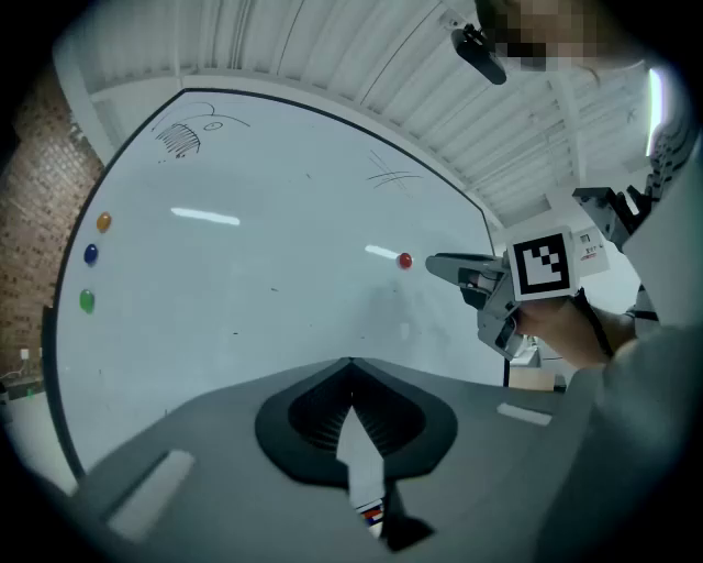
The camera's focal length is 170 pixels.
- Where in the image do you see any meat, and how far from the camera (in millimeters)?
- Not found
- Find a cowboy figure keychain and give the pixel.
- Not visible
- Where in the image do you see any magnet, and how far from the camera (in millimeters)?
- <405, 260>, 307 millimeters
